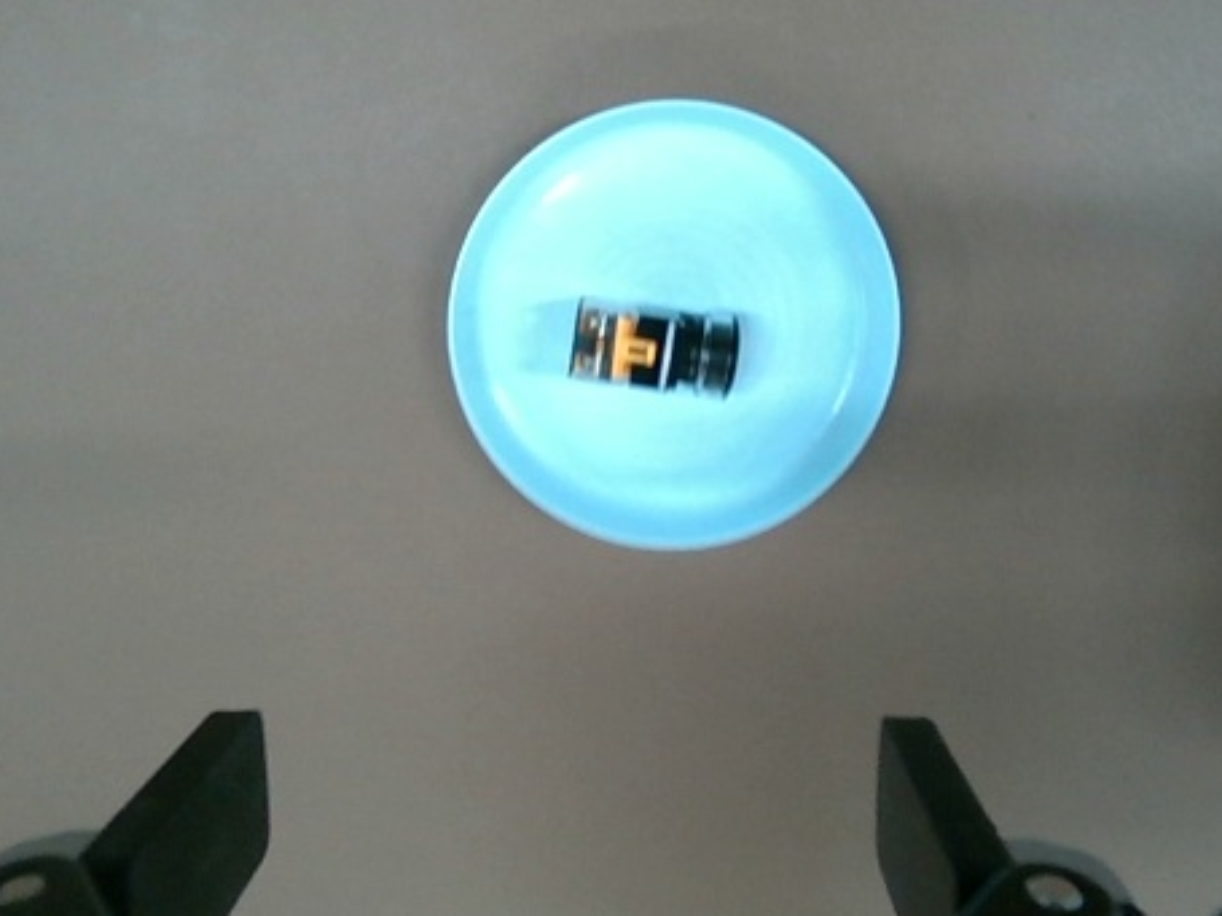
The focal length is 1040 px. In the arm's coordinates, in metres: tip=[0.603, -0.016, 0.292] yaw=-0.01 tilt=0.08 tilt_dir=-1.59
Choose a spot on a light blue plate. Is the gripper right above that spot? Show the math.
Light blue plate: pixel (678, 205)
Going straight down, the gripper lands at: (613, 412)
Error right in the image: about 0.028 m
Error up in the image: about 0.086 m
Image right, in the arm's axes = (cos(yaw), sin(yaw)) = (cos(-0.01), sin(-0.01)) = (1.000, -0.010)
Image up, in the arm's axes = (-sin(yaw), cos(yaw)) = (0.010, 1.000)
Move = error right * image right + error up * image up = 0.028 * (1.000, -0.010) + 0.086 * (0.010, 1.000) = (0.029, 0.086) m
Target = tip + move = (0.603, -0.016) + (0.029, 0.086) = (0.632, 0.070) m
Length of the move = sqrt(0.029^2 + 0.086^2) = 0.091 m
Lined up (within 0.02 m)? 0.091 >= 0.02, so no
